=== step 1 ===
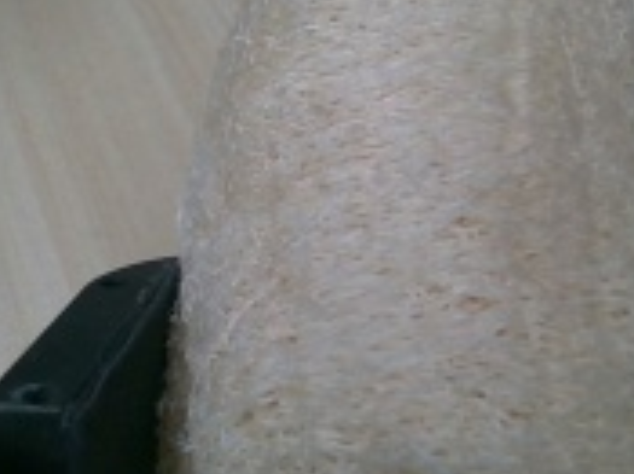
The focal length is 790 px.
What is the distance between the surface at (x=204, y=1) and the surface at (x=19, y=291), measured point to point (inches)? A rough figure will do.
4 inches
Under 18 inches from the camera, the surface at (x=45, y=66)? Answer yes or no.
Yes
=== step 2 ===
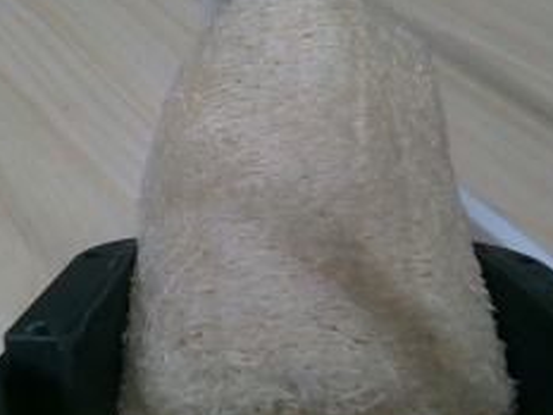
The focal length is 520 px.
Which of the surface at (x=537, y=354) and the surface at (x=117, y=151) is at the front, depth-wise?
The surface at (x=537, y=354)
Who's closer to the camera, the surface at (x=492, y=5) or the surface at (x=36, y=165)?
The surface at (x=36, y=165)
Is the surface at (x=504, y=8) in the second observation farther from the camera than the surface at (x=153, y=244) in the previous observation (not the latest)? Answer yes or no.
Yes
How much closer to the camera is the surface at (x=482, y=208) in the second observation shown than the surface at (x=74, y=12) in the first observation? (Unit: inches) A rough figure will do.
3 inches
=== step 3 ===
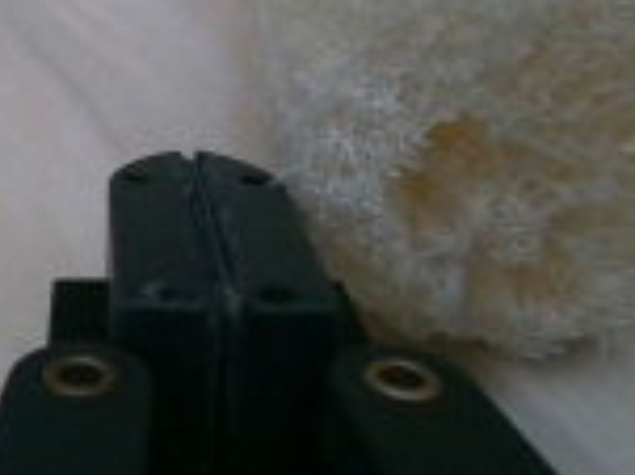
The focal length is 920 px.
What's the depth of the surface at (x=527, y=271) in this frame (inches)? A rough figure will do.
4 inches
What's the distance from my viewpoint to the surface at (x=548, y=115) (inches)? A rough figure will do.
3 inches
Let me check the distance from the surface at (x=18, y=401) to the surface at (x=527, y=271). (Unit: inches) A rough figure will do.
2 inches
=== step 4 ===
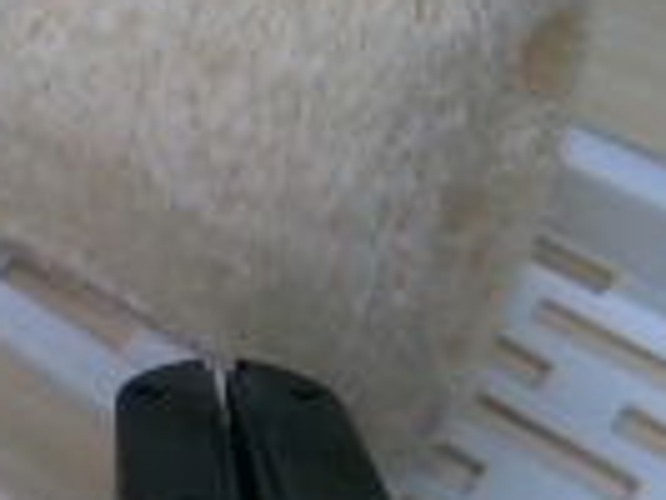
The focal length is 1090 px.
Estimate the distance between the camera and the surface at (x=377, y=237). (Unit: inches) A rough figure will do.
4 inches
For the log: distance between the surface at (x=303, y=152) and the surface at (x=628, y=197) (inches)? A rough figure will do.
2 inches
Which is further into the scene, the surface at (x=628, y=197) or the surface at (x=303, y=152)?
The surface at (x=628, y=197)
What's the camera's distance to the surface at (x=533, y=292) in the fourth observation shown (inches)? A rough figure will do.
6 inches
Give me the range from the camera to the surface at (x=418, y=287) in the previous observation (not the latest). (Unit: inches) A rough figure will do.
4 inches
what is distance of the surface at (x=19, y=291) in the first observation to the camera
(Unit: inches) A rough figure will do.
7 inches
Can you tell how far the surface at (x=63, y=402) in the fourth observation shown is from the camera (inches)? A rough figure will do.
6 inches
